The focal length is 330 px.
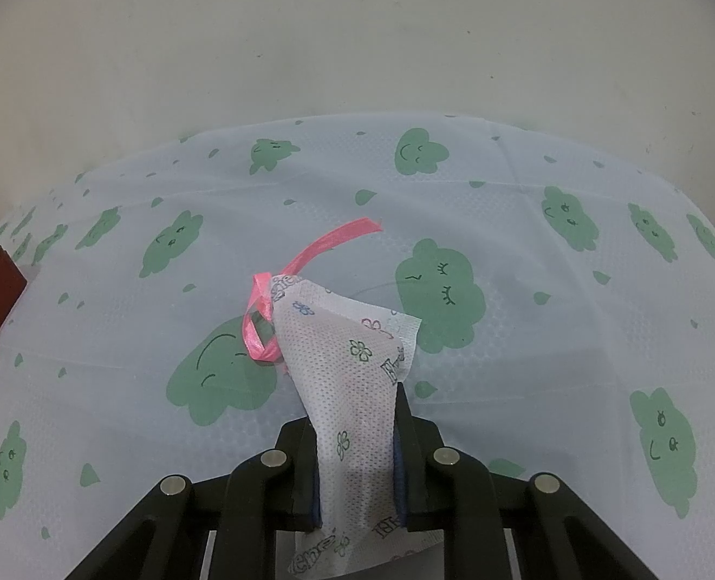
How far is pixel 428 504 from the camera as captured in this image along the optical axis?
61 millimetres

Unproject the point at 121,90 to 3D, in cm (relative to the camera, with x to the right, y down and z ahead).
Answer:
(-28.4, -24.8, 27.7)

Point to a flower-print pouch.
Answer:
(354, 369)

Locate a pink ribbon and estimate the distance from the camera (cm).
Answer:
[318,246], 17.7 cm

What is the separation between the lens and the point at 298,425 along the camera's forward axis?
0.091 meters

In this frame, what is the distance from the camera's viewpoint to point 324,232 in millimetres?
190

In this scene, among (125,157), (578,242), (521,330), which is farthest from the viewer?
(125,157)

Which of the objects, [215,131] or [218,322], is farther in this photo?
[215,131]

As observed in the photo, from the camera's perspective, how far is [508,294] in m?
0.151

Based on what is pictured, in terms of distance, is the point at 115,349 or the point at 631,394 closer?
the point at 631,394

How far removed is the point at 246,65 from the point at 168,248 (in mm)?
211

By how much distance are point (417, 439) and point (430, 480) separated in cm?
1.5

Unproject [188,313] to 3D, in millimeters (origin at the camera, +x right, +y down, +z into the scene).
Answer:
(-87, 11, 158)

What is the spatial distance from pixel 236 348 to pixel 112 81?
0.393m

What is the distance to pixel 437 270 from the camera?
16.4cm

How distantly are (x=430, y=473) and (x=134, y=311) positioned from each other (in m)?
0.176

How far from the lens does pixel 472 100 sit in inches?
10.74

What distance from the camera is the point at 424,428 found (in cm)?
8.9

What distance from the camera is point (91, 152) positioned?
0.340 metres
